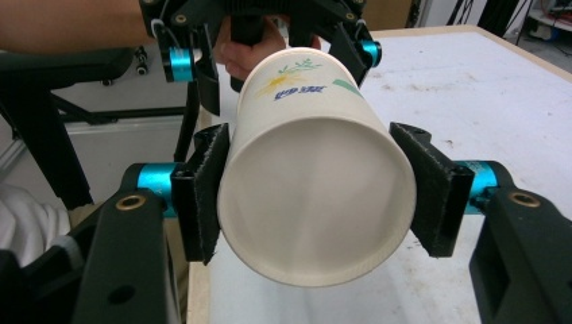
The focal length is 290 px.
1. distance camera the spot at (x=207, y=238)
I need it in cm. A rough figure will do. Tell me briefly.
The scene depth at the spot at (x=207, y=238) is 8 cm.
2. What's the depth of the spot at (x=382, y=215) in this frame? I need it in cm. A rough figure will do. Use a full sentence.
In camera coordinates, the spot at (x=382, y=215) has a depth of 8 cm.
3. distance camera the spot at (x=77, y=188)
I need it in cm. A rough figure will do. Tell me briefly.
The spot at (x=77, y=188) is at a depth of 50 cm.
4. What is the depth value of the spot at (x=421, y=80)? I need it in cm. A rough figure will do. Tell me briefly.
The spot at (x=421, y=80) sits 43 cm from the camera.
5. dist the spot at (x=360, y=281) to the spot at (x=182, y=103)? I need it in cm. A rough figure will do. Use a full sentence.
The segment joining the spot at (x=360, y=281) and the spot at (x=182, y=103) has a length of 151 cm.
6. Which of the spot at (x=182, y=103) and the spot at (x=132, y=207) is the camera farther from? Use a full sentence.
Between the spot at (x=182, y=103) and the spot at (x=132, y=207), the object deeper in the scene is the spot at (x=182, y=103).
